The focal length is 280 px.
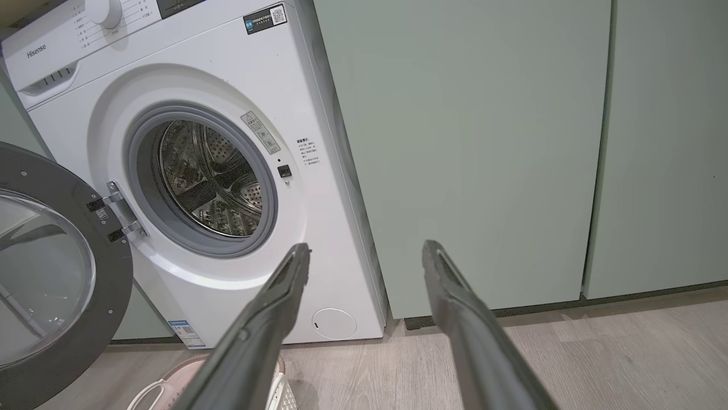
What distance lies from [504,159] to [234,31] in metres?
0.496

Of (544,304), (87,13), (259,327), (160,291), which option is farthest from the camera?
(160,291)

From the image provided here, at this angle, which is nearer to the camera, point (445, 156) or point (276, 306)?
point (276, 306)

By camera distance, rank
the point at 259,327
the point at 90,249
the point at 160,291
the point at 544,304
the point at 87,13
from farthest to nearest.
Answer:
the point at 160,291 → the point at 544,304 → the point at 90,249 → the point at 87,13 → the point at 259,327

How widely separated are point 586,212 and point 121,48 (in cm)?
89.1

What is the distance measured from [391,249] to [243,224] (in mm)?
361

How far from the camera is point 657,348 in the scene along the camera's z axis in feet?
1.803

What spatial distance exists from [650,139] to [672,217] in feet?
0.584

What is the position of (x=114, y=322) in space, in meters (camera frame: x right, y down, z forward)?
(-0.534, 0.252, 0.581)

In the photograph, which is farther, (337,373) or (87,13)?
(337,373)

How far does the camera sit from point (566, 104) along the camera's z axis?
1.472 feet

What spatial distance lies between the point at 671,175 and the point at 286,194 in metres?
0.719

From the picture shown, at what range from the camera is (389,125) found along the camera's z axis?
481 millimetres

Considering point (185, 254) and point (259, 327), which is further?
point (185, 254)

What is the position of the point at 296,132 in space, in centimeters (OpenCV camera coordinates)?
(-11.6, -12.6, 49.0)

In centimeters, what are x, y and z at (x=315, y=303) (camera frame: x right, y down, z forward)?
(-11.4, 23.6, 67.2)

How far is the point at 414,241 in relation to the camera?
575 mm

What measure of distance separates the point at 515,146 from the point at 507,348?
492 mm

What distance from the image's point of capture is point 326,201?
54.4 centimetres

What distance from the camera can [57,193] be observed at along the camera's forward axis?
1.631ft

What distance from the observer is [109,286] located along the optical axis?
0.573 metres

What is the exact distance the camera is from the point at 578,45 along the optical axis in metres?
0.414

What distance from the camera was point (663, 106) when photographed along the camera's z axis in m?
0.437
